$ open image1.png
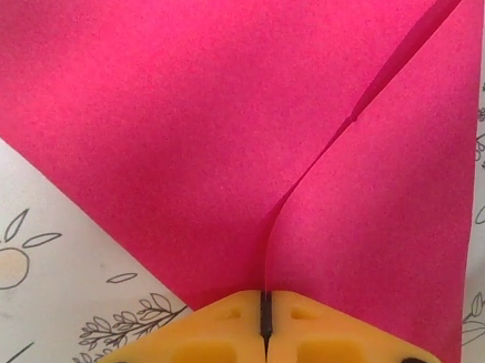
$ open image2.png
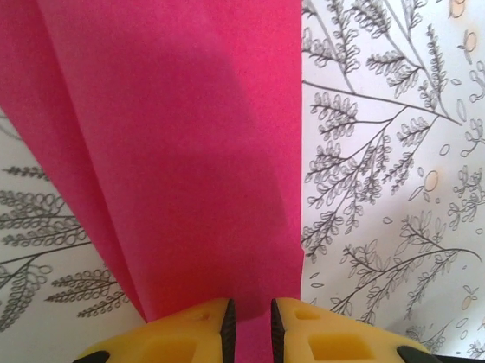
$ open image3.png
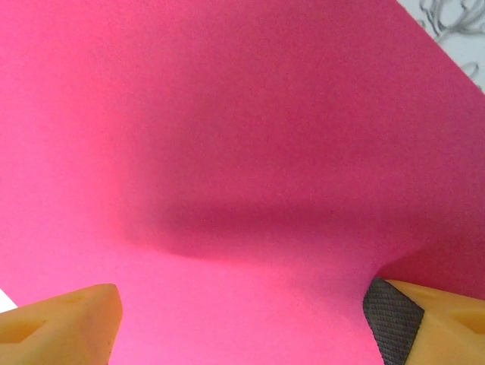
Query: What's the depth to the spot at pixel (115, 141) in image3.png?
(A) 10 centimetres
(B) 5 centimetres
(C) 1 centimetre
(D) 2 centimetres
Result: (A) 10 centimetres
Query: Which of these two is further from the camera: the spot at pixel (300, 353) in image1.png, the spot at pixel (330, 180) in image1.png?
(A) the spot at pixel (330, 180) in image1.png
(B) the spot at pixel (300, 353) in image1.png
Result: (A) the spot at pixel (330, 180) in image1.png
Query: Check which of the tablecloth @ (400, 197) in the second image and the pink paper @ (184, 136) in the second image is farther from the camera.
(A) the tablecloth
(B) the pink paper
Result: (A) the tablecloth
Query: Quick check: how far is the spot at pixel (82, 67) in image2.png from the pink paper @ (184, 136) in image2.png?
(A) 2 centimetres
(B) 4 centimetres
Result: (A) 2 centimetres
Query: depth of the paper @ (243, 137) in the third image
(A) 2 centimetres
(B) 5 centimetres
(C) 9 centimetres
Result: (C) 9 centimetres
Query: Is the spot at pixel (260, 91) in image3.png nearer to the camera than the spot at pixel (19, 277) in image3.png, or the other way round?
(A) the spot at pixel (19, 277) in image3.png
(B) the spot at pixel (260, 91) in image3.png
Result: (B) the spot at pixel (260, 91) in image3.png
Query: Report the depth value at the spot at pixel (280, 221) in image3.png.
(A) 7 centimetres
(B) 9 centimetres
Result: (B) 9 centimetres
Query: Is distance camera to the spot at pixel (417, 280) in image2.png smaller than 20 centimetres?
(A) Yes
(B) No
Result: (A) Yes
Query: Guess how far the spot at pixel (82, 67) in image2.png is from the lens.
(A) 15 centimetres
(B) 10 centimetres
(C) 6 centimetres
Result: (C) 6 centimetres
